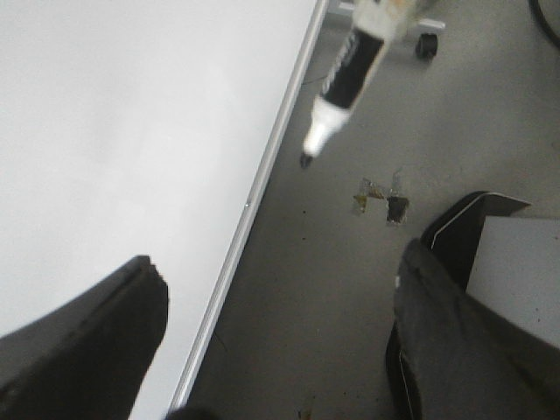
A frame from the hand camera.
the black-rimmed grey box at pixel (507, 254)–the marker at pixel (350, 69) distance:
25.6 in
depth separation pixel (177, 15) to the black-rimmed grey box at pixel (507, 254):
14.2 in
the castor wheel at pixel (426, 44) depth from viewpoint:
40.9 in
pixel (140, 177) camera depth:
13.4 in
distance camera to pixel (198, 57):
13.9 in
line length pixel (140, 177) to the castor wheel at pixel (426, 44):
35.6 in
